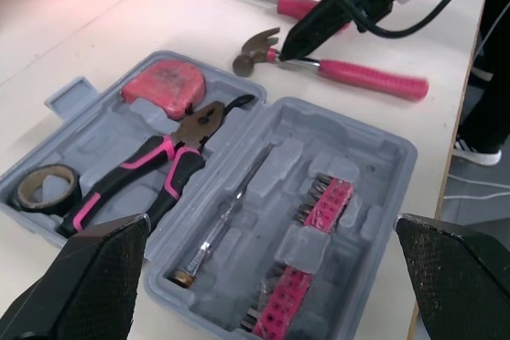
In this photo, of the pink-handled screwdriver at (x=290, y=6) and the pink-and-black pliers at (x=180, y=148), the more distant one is the pink-handled screwdriver.
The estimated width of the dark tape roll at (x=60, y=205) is 1.8 inches.
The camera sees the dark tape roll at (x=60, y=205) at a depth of 9.7 inches.
